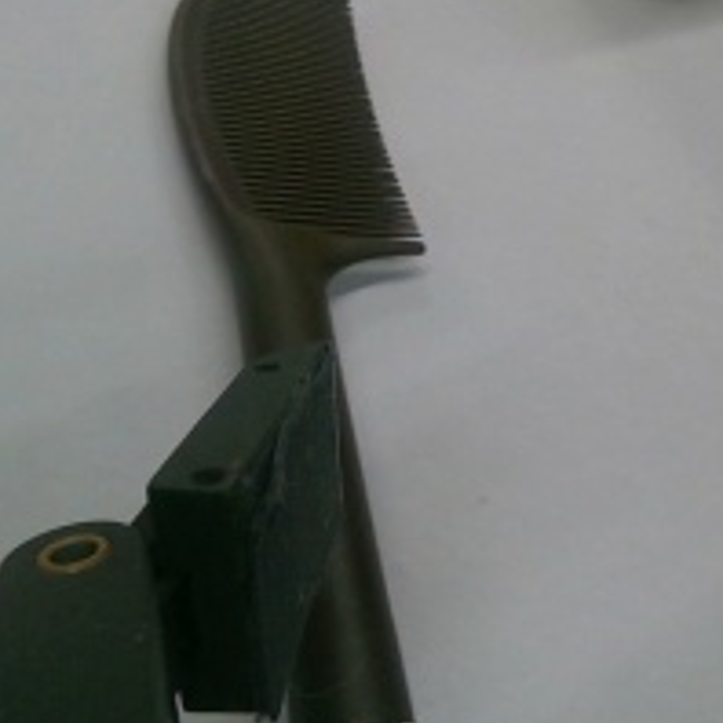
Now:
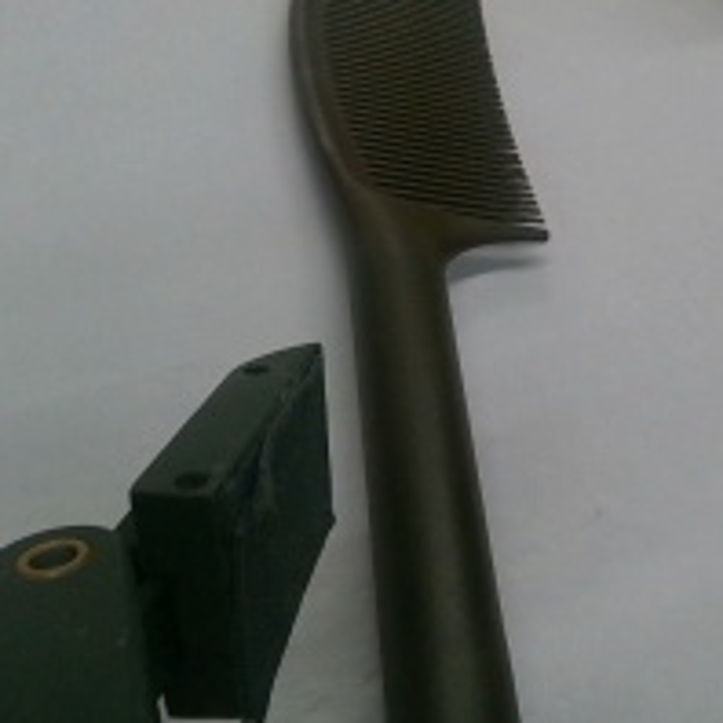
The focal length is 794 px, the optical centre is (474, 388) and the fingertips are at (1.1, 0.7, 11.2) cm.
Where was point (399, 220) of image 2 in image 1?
[281, 243]
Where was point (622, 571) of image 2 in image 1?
[507, 550]
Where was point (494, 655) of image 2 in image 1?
[382, 632]
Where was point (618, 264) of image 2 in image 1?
[494, 271]
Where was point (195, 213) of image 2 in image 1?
[85, 249]
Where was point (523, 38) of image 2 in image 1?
[396, 56]
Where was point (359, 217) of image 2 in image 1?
[242, 243]
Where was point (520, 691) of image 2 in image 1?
[408, 663]
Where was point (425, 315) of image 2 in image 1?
[309, 333]
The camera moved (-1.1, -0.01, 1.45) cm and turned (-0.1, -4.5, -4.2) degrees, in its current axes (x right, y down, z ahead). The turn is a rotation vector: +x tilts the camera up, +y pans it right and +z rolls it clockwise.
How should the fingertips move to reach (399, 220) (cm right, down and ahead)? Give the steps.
Same point in image 1: (281, 243)
Lens distortion: small
Without the rotation = (281, 243) rotated by (0.1, 4.5, 4.2) degrees = (357, 233)
Disparity in x = 357 − 399 = -42 px
Pixels from centre = 357 − 474 = -117 px
Depth = (focal length × move right − pixels from centre × move ahead) / disparity = (794 × (-1.1) − (-117) × 1.45) / (-42) = (-873.4 − (-169.65)) / (-42) = -703.75 / (-42) = 16.8 cm
Right of the camera = (x − centre x) × depth / focal length = (399 − 474) × 16.8 / 794 = -1.6 cm
Down from the camera = (y − centre y) × depth / focal length = (220 − 388) × 16.8 / 794 = -3.6 cm
Offset = (right, down, depth) − fingertips = (-1.6, -3.6, 16.8) − (1.1, 0.7, 11.2) = (-2.7, -4.3, 5.6) cm
Would closing now pinch that exact spot? no
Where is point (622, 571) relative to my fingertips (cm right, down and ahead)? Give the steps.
Same point in image 1: (507, 550)
Lens distortion: small
Without the rotation = (507, 550) rotated by (0.1, 4.5, 4.2) degrees = (558, 554)
Disparity in x = 558 − 622 = -64 px
Pixels from centre = 558 − 474 = 84 px
Depth = (focal length × move right − pixels from centre × move ahead) / disparity = (794 × (-1.1) − 84 × 1.45) / (-64) = (-873.4 − 121.8) / (-64) = -995.2 / (-64) = 15.6 cm
Right of the camera = (x − centre x) × depth / focal length = (622 − 474) × 15.6 / 794 = 2.9 cm
Down from the camera = (y − centre y) × depth / focal length = (571 − 388) × 15.6 / 794 = 3.6 cm
Offset = (right, down, depth) − fingertips = (2.9, 3.6, 15.6) − (1.1, 0.7, 11.2) = (1.8, 2.9, 4.4) cm
Would closing now pinch that exact spot? no
